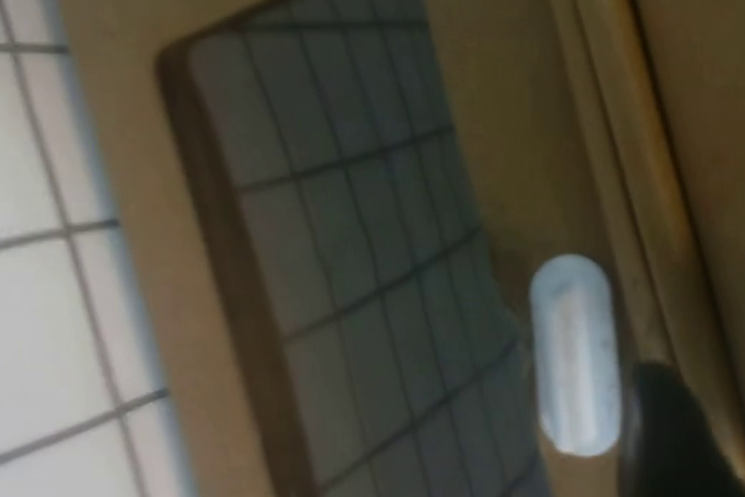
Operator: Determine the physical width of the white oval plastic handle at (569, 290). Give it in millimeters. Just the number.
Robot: 16
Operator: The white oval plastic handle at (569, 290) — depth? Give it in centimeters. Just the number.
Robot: 17.0
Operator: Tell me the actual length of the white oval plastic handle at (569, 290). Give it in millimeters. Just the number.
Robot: 40
